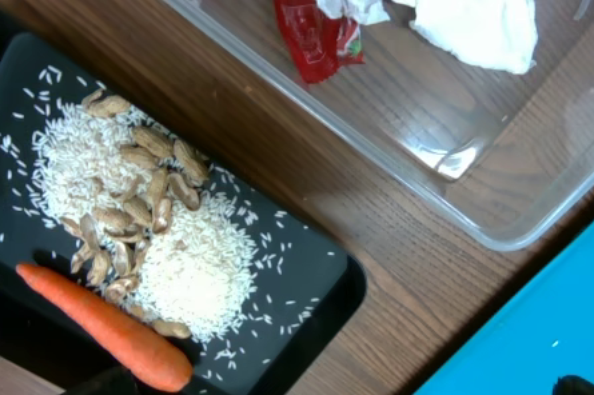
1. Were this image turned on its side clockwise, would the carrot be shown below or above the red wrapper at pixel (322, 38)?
Above.
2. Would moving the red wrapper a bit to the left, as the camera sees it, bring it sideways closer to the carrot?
Yes.
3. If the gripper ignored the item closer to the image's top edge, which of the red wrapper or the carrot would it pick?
The carrot.
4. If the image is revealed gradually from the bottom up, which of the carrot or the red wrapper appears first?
The carrot.
